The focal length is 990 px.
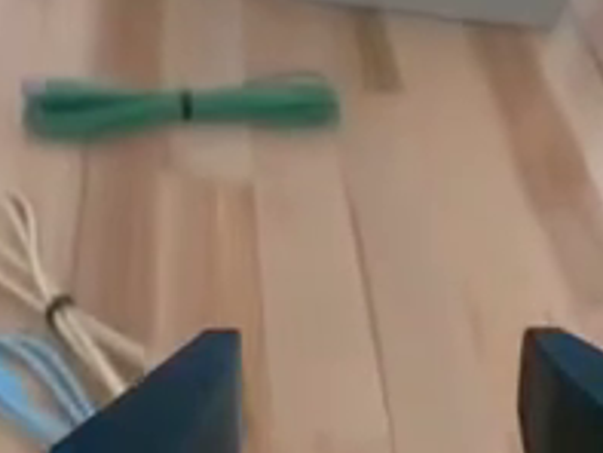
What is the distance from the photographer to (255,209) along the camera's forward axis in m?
0.454

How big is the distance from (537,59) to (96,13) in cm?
26.2

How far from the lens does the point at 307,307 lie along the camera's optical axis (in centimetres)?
41.5

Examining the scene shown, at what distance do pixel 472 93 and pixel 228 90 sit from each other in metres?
0.143

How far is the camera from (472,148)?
52.0 centimetres

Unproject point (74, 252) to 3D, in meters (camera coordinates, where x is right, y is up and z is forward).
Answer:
(-0.095, -0.011, 0.416)

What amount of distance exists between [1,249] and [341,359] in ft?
0.482

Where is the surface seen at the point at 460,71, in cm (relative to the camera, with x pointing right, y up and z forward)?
(9.1, 8.9, 57.2)

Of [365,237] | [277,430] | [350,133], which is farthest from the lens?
[350,133]

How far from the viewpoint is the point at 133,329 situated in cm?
39.1

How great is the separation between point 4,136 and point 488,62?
0.283 metres

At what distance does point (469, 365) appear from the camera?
0.406 m

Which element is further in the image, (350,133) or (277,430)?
(350,133)

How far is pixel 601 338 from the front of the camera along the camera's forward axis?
0.430 metres

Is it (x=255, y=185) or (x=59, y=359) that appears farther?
(x=255, y=185)

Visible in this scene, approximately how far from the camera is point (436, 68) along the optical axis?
57.0 centimetres

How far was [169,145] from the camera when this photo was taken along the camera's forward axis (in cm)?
47.9

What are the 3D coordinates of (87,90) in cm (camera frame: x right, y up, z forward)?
(-10.6, 6.7, 48.7)

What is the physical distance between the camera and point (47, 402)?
35.7 cm

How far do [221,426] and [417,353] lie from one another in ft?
1.065

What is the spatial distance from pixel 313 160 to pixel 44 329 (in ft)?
0.542

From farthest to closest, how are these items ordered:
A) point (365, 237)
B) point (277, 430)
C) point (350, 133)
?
point (350, 133), point (365, 237), point (277, 430)
